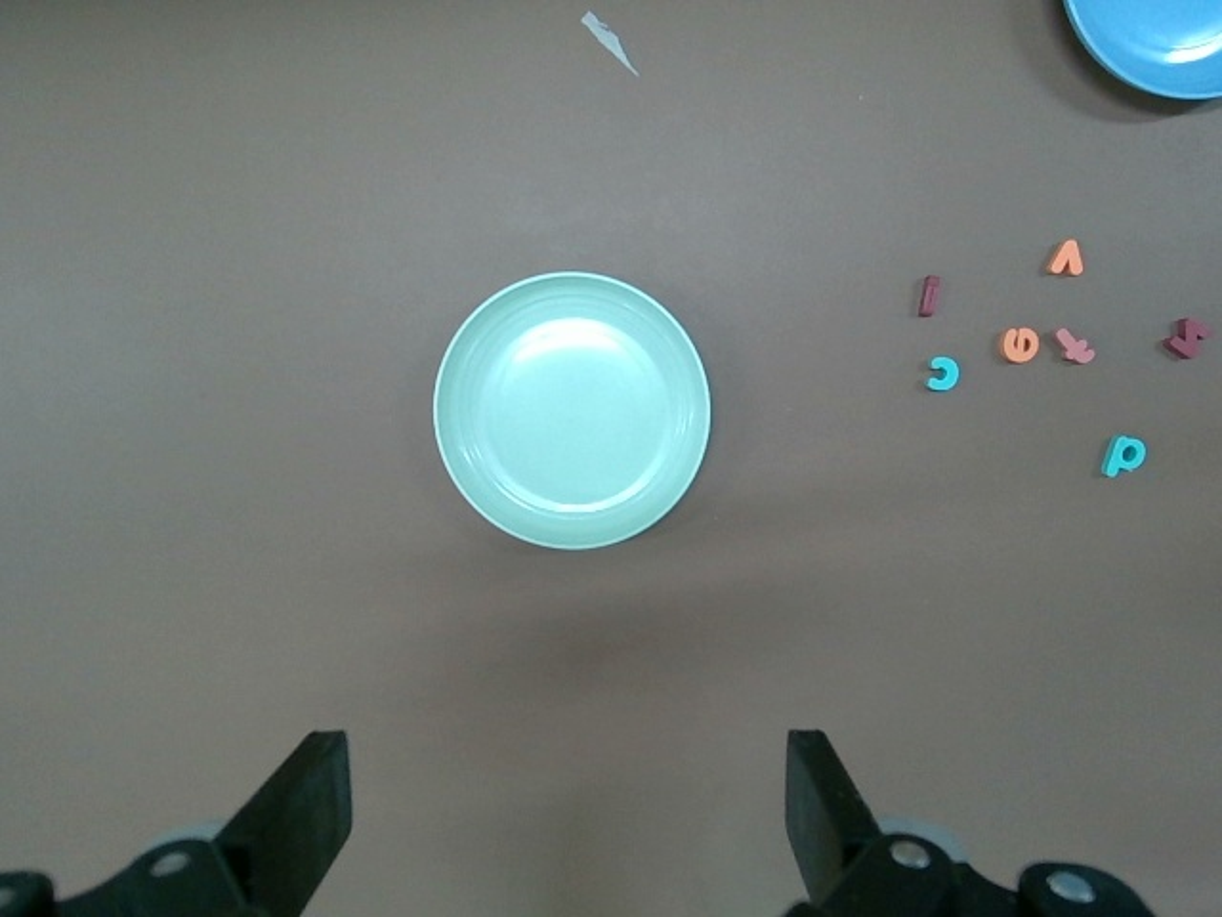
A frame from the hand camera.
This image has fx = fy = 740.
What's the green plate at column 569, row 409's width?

roughly 198 mm

